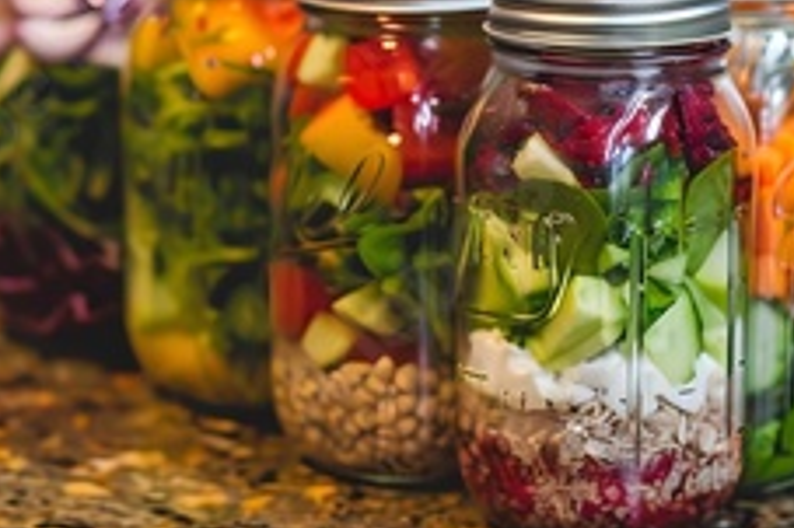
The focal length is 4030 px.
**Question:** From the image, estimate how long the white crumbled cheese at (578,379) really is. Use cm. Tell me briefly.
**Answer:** End to end, the white crumbled cheese at (578,379) spans about 7.7 cm.

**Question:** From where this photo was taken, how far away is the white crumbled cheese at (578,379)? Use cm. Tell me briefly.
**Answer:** The white crumbled cheese at (578,379) is at a depth of 119.3 cm.

